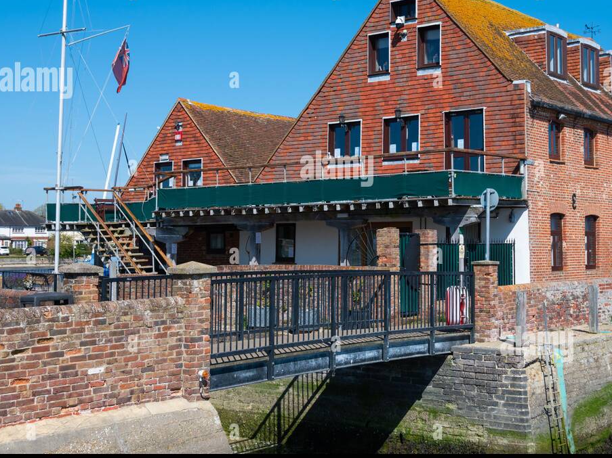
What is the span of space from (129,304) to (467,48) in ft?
55.5

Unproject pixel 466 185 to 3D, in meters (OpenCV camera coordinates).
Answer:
(4.16, -1.14, 21.27)

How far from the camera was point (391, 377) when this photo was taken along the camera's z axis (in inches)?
674

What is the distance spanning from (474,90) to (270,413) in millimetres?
11489

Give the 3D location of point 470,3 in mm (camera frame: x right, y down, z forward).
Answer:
(5754, -7888, 28485)

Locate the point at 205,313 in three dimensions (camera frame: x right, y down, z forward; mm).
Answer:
(-1378, 1163, 11490)

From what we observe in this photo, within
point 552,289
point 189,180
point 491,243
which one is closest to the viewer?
point 552,289

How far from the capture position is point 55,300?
1269cm

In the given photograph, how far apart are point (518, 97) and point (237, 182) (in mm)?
12435

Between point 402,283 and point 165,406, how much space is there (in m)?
7.43

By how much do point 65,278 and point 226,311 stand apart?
596 cm

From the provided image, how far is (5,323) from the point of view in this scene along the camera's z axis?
31.1ft

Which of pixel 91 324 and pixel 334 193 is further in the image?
pixel 334 193

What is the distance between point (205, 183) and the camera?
33.2m

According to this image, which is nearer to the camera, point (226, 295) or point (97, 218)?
point (226, 295)

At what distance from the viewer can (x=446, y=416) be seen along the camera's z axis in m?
16.2

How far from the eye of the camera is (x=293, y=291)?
41.5ft

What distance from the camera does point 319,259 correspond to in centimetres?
2649

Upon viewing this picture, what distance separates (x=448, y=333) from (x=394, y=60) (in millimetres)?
12679

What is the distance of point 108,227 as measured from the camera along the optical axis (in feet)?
96.2

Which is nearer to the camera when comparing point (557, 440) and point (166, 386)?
point (166, 386)

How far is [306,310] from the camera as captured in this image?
1387 centimetres

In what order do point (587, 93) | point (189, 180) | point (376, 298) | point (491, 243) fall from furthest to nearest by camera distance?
1. point (189, 180)
2. point (587, 93)
3. point (491, 243)
4. point (376, 298)
